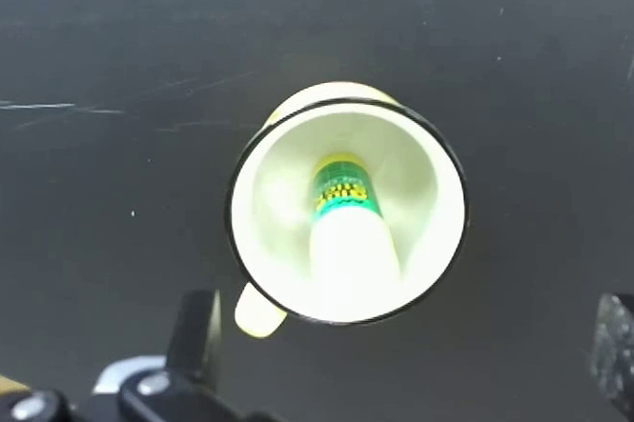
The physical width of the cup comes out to 0.094 meters.
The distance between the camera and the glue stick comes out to 0.263 meters.
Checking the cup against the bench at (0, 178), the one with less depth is the cup.
